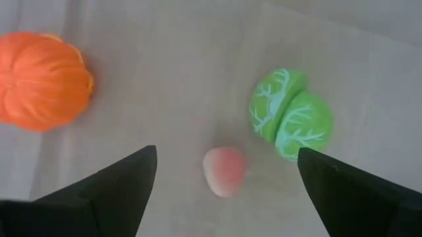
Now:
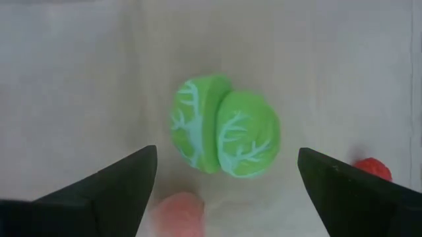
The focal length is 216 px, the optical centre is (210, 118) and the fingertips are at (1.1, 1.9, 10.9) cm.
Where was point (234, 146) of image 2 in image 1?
[294, 127]
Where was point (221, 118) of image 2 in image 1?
[293, 105]
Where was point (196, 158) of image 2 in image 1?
[265, 121]
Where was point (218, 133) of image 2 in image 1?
[286, 114]
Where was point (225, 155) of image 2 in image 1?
[283, 132]
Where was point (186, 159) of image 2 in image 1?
[255, 120]
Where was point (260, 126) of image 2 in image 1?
[320, 121]
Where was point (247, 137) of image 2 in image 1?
[308, 124]
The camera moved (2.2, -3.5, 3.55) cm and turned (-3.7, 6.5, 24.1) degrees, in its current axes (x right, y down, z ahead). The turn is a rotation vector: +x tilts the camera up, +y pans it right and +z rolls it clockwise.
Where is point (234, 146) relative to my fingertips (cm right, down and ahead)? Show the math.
Same point in image 1: (294, 127)
Lens distortion: small
With the camera's turn undone = (294, 127) rotated by (3.7, -6.5, -24.1) degrees = (261, 84)
Disparity in y = 84 - 146 = -62 px
Pixels from centre = 84 - 118 = -34 px
Depth = (focal length · move down - pixels from centre · move ahead) / disparity = (216 · (-3.5) - (-34) · 3.55) / (-62) = (-756 - (-120.7)) / (-62) = -635.3 / (-62) = 10.2 cm
Right of the camera = (x - centre x) · depth / focal length = (234 - 210) · 10.2 / 216 = 1.1 cm
Down from the camera = (y - centre y) · depth / focal length = (146 - 118) · 10.2 / 216 = 1.3 cm
Offset = (right, down, depth) - fingertips = (1.1, 1.3, 10.2) - (1.1, 1.9, 10.9) = (0.0, -0.6, -0.7) cm
Between the fingers? yes
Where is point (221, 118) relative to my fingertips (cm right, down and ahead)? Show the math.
Same point in image 1: (293, 105)
Lens distortion: small
With the camera's turn undone = (293, 105) rotated by (3.7, -6.5, -24.1) degrees = (252, 65)
Disparity in y = 65 - 118 = -53 px
Pixels from centre = 65 - 118 = -53 px
Depth = (focal length · move down - pixels from centre · move ahead) / disparity = (216 · (-3.5) - (-53) · 3.55) / (-53) = (-756 - (-188.15)) / (-53) = -567.85 / (-53) = 10.7 cm
Right of the camera = (x - centre x) · depth / focal length = (221 - 210) · 10.7 / 216 = 0.5 cm
Down from the camera = (y - centre y) · depth / focal length = (118 - 118) · 10.7 / 216 = 0.0 cm
Offset = (right, down, depth) - fingertips = (0.5, 0.0, 10.7) - (1.1, 1.9, 10.9) = (-0.6, -1.9, -0.2) cm
Between the fingers? maybe
